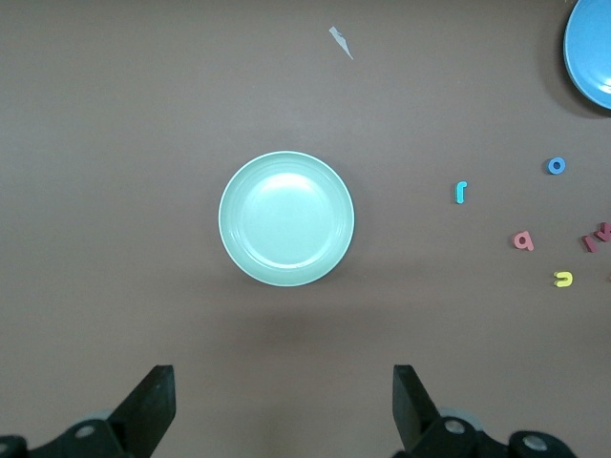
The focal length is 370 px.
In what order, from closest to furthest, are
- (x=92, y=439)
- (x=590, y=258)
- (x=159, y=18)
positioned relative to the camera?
(x=92, y=439) → (x=159, y=18) → (x=590, y=258)

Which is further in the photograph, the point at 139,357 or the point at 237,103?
the point at 139,357

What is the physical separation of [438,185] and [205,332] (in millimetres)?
426

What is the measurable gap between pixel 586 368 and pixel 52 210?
2.873ft

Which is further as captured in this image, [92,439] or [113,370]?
[113,370]

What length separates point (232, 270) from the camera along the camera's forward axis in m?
0.571

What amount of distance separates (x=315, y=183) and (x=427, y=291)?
0.241 metres

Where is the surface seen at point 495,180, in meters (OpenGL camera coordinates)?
(0.282, 0.079, -0.557)

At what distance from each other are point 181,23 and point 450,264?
0.536 meters

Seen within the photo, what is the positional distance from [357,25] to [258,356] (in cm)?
52.2

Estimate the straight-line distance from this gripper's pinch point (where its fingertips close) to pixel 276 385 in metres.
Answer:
0.467

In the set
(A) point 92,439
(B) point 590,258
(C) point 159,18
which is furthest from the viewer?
(B) point 590,258

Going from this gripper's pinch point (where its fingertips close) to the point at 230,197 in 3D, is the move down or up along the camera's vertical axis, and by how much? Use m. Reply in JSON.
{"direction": "up", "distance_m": 0.113}

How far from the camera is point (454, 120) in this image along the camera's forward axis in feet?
1.793

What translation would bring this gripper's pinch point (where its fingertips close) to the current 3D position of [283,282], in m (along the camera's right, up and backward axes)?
(-0.027, -0.012, -0.387)

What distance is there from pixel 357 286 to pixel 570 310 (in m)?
0.340

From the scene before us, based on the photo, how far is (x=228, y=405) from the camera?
0.595 metres

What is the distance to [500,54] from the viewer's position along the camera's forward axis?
53.6 cm

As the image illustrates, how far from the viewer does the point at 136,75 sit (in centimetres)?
53.8

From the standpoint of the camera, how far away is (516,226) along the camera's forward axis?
56.5 cm

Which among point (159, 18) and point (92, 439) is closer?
point (92, 439)

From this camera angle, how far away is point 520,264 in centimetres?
57.1

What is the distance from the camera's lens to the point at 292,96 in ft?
1.779

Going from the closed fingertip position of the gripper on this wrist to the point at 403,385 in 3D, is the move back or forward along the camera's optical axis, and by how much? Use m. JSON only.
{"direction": "back", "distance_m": 0.032}

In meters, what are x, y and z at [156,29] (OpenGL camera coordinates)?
(-0.221, 0.296, -0.531)

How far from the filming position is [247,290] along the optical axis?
574mm

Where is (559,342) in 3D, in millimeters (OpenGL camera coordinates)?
(401, -174, -585)
